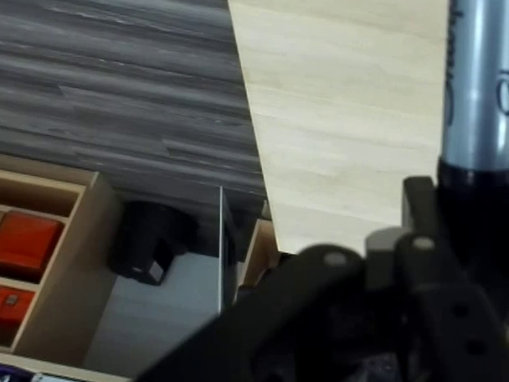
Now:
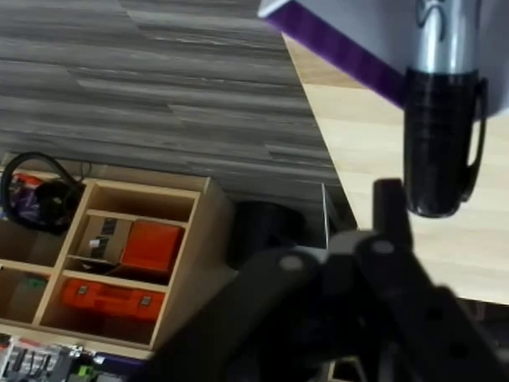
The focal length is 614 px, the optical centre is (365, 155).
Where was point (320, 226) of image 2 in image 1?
[214, 232]
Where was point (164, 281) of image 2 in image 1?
[35, 279]
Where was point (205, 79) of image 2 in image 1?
[103, 60]
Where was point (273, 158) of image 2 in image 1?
[170, 154]
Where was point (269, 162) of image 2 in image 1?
[166, 158]
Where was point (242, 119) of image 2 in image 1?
[140, 108]
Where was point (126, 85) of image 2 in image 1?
[13, 59]
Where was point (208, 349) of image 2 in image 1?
on the gripper
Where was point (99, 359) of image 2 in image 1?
out of view
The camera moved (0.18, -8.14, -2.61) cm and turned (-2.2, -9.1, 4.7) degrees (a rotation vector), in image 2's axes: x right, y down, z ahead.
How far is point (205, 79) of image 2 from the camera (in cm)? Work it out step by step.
In image 1: (103, 60)
Lens distortion: small
With the camera's turn undone = (103, 60) rotated by (2.2, 9.1, -4.7) degrees = (203, 58)
Shift in y = 58 - 79 = -21 px
Pixels from centre = 58 - 155 = -97 px
Depth = (focal length * move down - pixels from centre * move ahead) / shift = (614 * (-8.14) - (-97) * (-2.61)) / (-21) = (-4997.96 - 253.17) / (-21) = -5251.13 / (-21) = 250.1 cm
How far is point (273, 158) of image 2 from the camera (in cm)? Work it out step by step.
In image 1: (170, 154)
Lens distortion: small
With the camera's turn undone = (170, 154) rotated by (2.2, 9.1, -4.7) degrees = (272, 142)
Shift in y = 142 - 158 = -16 px
Pixels from centre = 142 - 155 = -13 px
Depth = (focal length * move down - pixels from centre * move ahead) / shift = (614 * (-8.14) - (-13) * (-2.61)) / (-16) = (-4997.96 - 33.93) / (-16) = -5031.89 / (-16) = 314.5 cm
